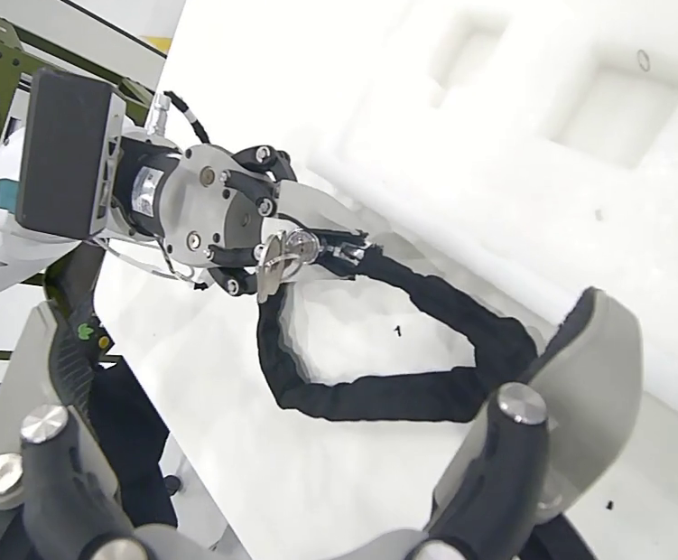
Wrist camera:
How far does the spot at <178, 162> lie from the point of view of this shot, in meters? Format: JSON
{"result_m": 0.230}
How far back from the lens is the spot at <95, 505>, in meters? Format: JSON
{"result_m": 0.067}
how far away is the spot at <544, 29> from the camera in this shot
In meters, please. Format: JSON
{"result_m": 0.229}
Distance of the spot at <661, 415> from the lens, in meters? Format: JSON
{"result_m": 0.213}
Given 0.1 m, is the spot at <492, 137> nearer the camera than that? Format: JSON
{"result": false}
